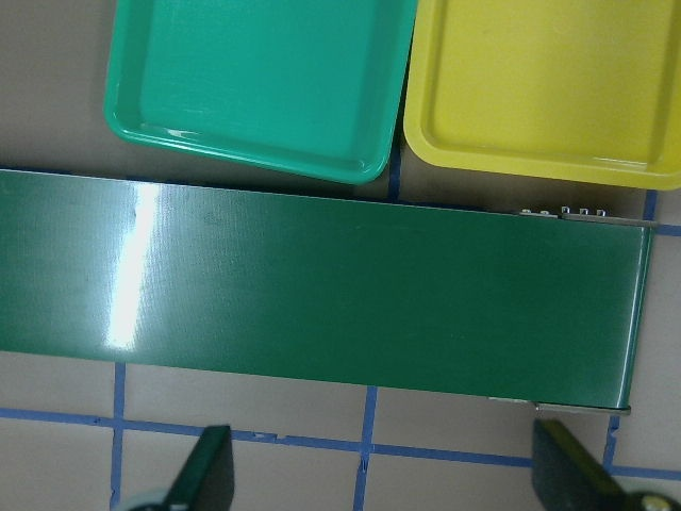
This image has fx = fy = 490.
Query: Calculate the end-effector-frame translation, excluding approach, that aligns the gripper with the yellow tray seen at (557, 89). (in metres) Digits only. Use signs: + is right and up.
Result: [0.178, 0.173]
Query: Along the gripper's pointing direction, would the yellow tray lie beyond a 0.65 m advance?
Result: no
